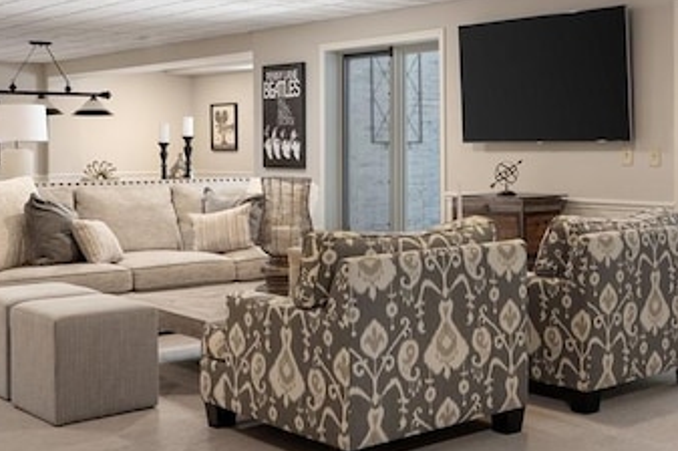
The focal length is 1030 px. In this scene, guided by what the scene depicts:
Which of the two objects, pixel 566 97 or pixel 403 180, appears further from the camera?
pixel 403 180

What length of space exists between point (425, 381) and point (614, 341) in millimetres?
1148

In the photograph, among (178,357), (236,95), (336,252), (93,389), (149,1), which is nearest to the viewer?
(336,252)

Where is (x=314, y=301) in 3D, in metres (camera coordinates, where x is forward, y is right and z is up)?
(3.89, -0.09, -0.28)

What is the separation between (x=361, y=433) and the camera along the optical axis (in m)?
3.80

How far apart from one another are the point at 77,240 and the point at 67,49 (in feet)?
18.5

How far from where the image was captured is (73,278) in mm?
6283

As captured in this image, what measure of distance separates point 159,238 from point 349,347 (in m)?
3.73

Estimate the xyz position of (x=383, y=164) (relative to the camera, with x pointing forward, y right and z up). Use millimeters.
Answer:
(8733, 377, 521)

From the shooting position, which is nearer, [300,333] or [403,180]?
[300,333]

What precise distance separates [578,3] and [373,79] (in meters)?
2.43

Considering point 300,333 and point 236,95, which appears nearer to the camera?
point 300,333

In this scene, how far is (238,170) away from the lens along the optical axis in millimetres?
13078

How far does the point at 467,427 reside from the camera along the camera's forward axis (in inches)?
176

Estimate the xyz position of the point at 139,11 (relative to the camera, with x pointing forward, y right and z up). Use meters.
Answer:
(8.31, -1.58, 1.71)

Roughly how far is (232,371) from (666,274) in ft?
6.91

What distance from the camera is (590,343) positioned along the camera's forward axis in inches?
180

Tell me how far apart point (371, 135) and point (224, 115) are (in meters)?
4.96

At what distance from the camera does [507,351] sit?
167 inches

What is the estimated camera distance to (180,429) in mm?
4549

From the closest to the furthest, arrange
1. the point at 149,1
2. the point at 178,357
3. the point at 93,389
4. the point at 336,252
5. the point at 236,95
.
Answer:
the point at 336,252 < the point at 93,389 < the point at 178,357 < the point at 149,1 < the point at 236,95

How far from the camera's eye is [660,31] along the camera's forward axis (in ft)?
20.4

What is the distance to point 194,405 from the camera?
4944mm
